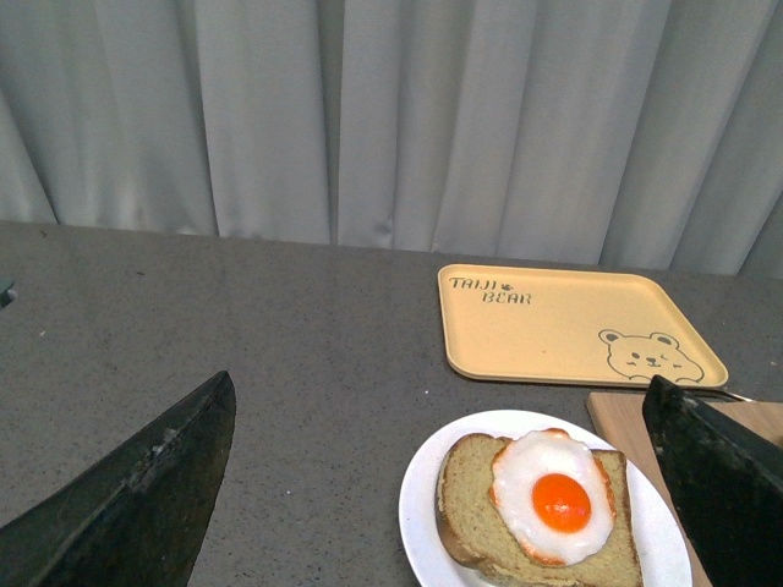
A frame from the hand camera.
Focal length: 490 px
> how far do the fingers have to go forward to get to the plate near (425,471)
I'd say 18.4 cm.
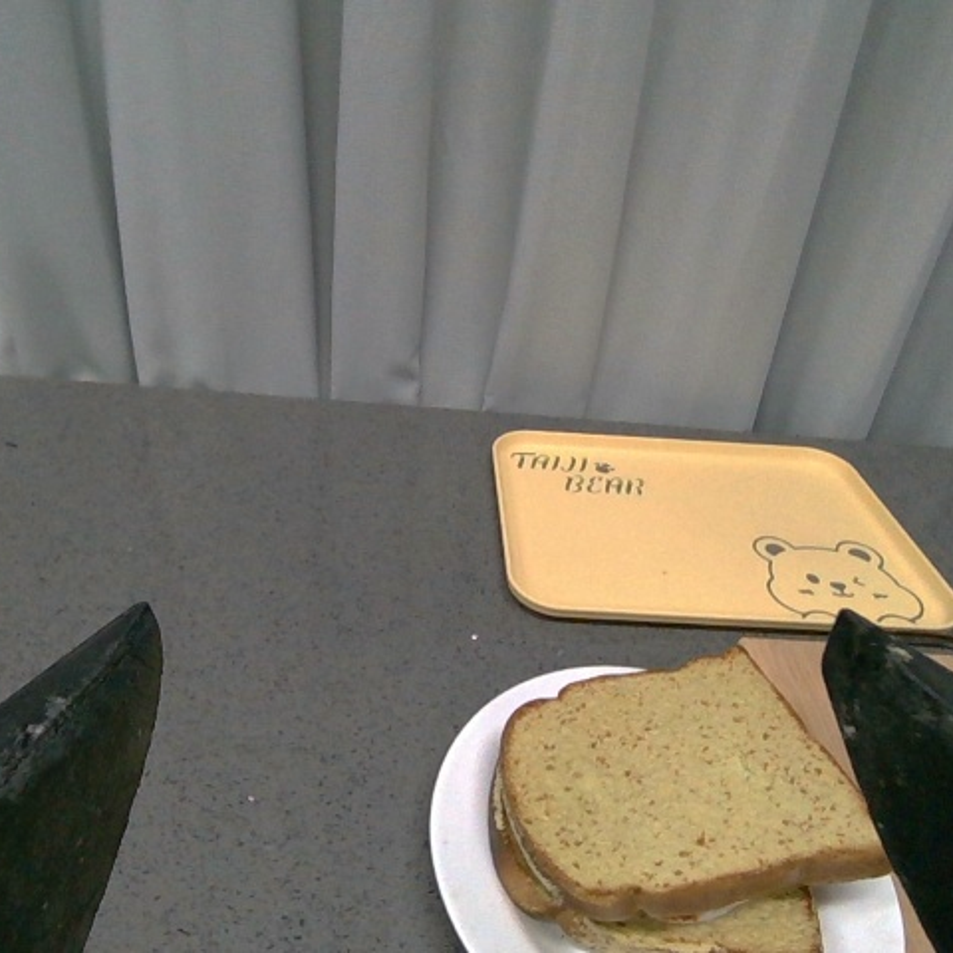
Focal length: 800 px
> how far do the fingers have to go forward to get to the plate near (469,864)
I'd say 13.4 cm.
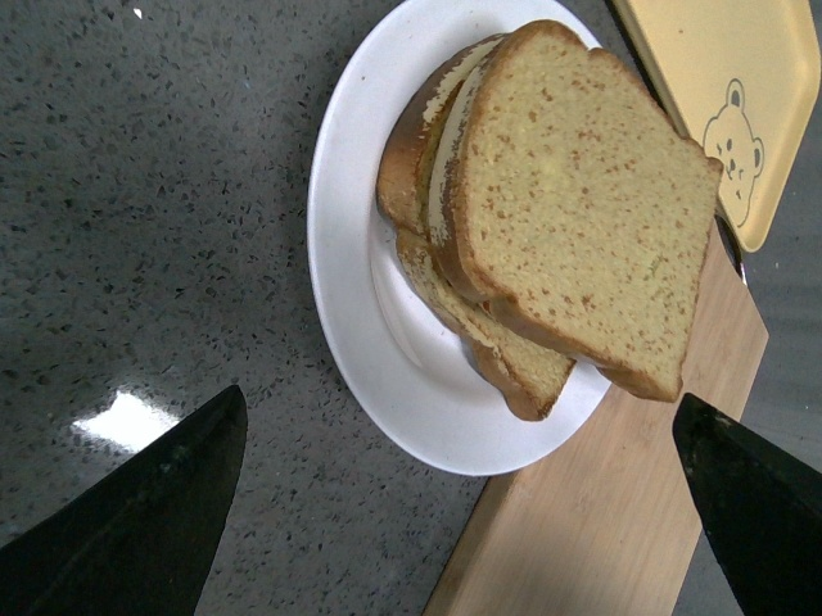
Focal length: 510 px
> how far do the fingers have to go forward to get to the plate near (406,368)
I'd say 6.0 cm.
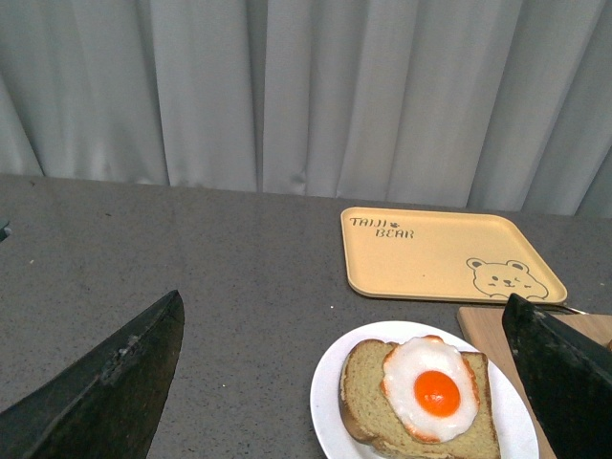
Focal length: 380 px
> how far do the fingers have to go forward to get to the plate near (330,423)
I'd say 12.9 cm.
